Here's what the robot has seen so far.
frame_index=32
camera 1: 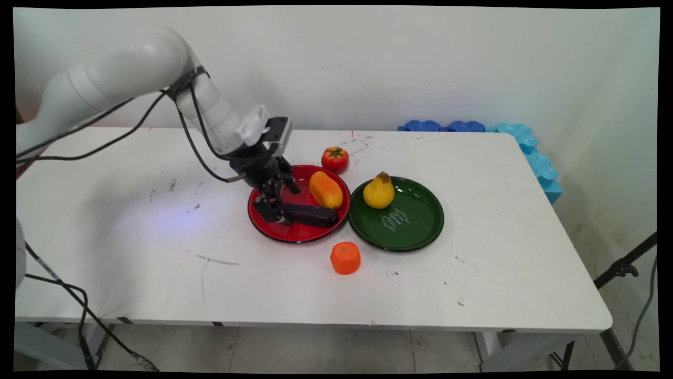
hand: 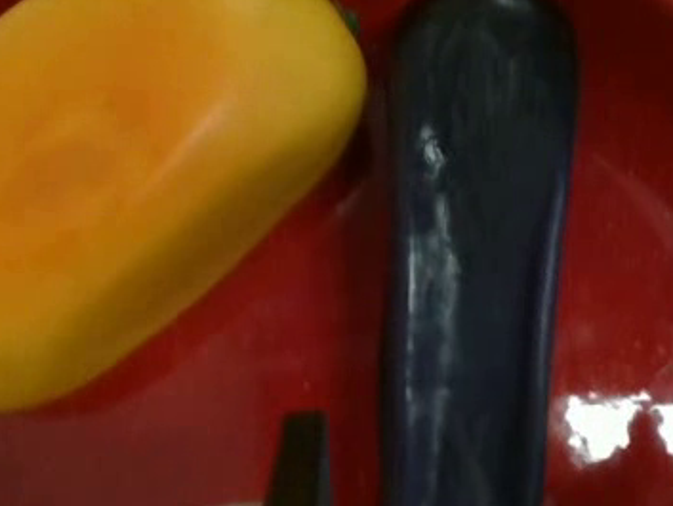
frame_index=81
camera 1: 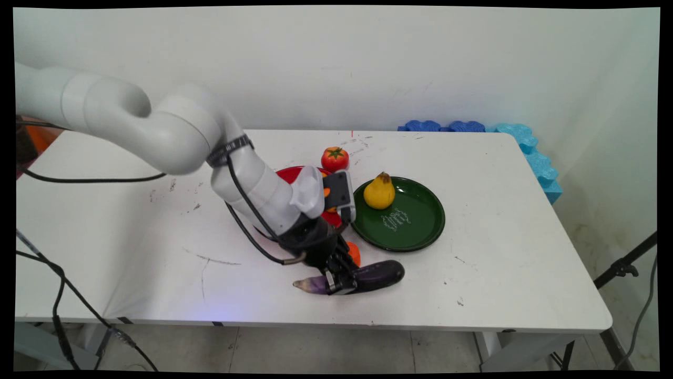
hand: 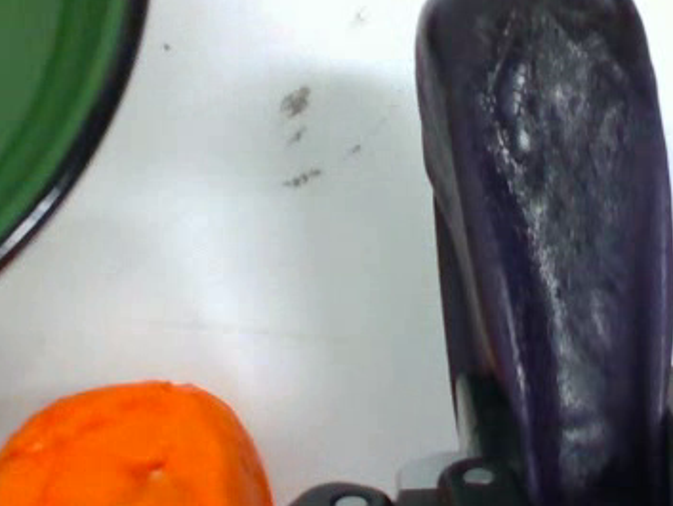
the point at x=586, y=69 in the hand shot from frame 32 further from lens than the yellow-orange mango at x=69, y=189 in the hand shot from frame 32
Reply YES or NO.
YES
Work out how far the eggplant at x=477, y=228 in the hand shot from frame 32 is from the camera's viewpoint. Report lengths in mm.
Approx. 218 mm
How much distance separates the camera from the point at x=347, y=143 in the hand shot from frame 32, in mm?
Approx. 249 mm
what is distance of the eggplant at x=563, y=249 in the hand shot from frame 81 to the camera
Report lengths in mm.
Approx. 169 mm
